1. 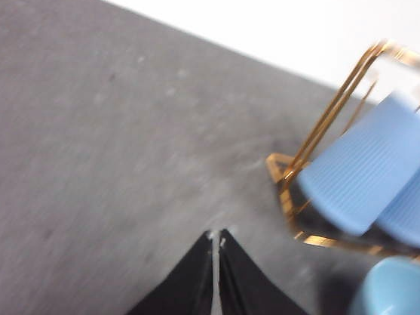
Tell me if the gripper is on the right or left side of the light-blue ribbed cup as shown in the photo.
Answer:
left
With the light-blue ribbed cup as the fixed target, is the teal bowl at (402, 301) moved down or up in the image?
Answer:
up
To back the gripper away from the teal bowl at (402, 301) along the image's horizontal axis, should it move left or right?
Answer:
left
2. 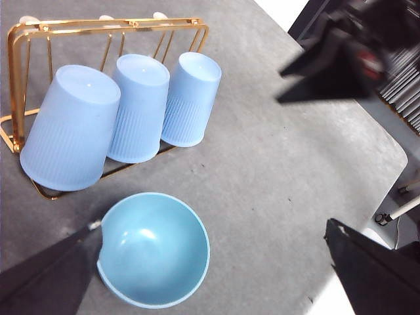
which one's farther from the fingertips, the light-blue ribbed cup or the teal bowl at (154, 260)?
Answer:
the teal bowl
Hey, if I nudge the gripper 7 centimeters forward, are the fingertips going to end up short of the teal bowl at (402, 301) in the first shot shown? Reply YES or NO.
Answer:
YES
